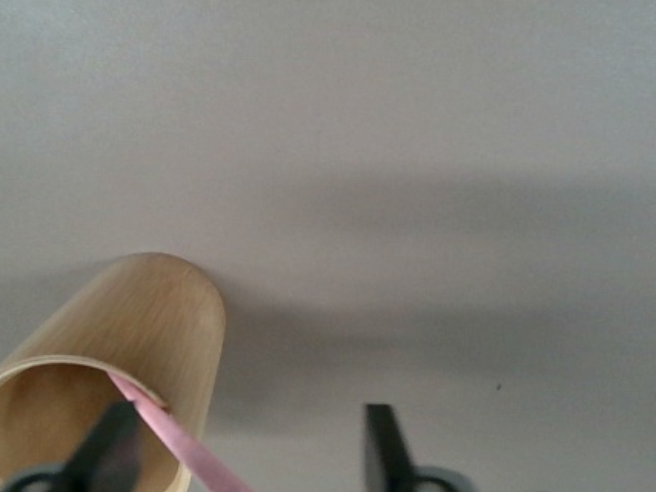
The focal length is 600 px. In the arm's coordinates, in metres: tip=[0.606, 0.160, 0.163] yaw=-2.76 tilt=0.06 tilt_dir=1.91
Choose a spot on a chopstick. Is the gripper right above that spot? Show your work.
Chopstick: pixel (206, 475)
Where the gripper would land: (271, 274)
Offset right in the picture ≈ -0.013 m
Offset up in the picture ≈ -0.008 m
Picture right, in the arm's axes = (cos(yaw), sin(yaw)) = (cos(-2.76), sin(-2.76)) = (-0.928, -0.372)
Picture up, in the arm's axes = (-sin(yaw), cos(yaw)) = (0.372, -0.928)
Move = offset right · picture right + offset up · picture up = -0.013 · (-0.928, -0.372) + (-0.008) · (0.372, -0.928) = (0.009, 0.012) m
New position = tip + move = (0.606, 0.160) + (0.009, 0.012) = (0.615, 0.172) m
Length of the move = √(0.009² + 0.012²) = 0.015 m
Lined up (within 0.02 m)? 0.015 < 0.02, so yes
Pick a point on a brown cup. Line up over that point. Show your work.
Brown cup: pixel (105, 365)
Where the gripper would land: (271, 274)
Offset right in the picture ≈ -0.053 m
Offset up in the picture ≈ 0.004 m
Picture right, in the arm's axes = (cos(yaw), sin(yaw)) = (cos(-2.76), sin(-2.76)) = (-0.928, -0.372)
Picture up, in the arm's axes = (-sin(yaw), cos(yaw)) = (0.372, -0.928)
Move = offset right · picture right + offset up · picture up = -0.053 · (-0.928, -0.372) + 0.004 · (0.372, -0.928) = (0.051, 0.016) m
New position = tip + move = (0.606, 0.160) + (0.051, 0.016) = (0.657, 0.176) m
Length of the move = √(0.051² + 0.016²) = 0.053 m
Lined up before moving (within 0.02 m)? 0.053 ≥ 0.02, so no
